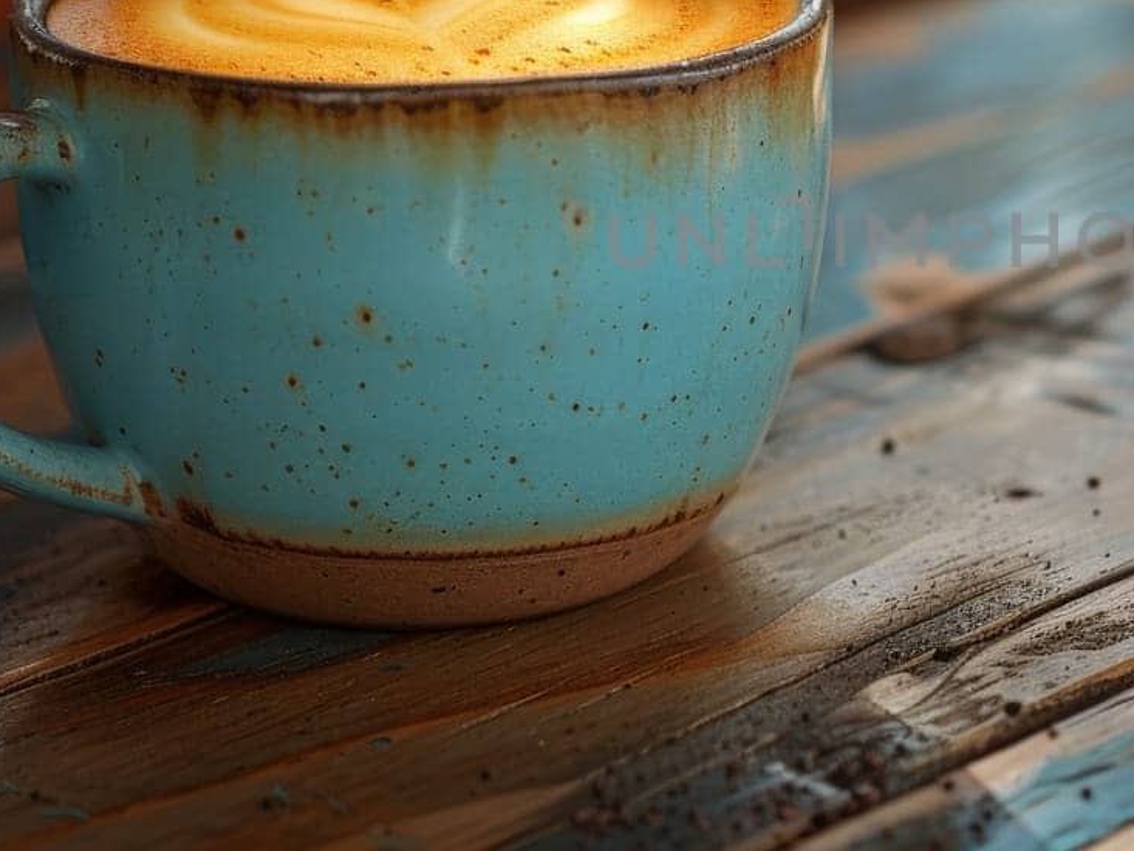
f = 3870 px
depth from camera for the turquoise mug seen at (376,294)
Measure in centimetres. Tell me briefly. Looks like 45.1 centimeters.
